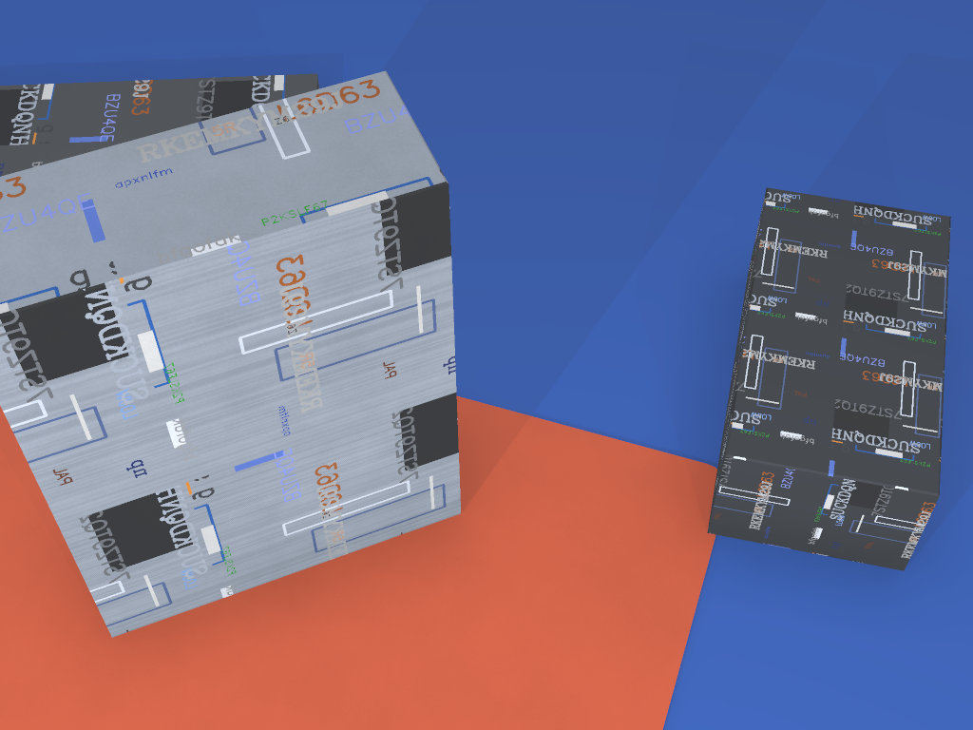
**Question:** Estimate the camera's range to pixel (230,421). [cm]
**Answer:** About 53.6 cm

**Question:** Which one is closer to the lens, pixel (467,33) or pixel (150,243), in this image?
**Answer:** Pixel (150,243)

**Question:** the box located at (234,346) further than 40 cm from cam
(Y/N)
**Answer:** Y

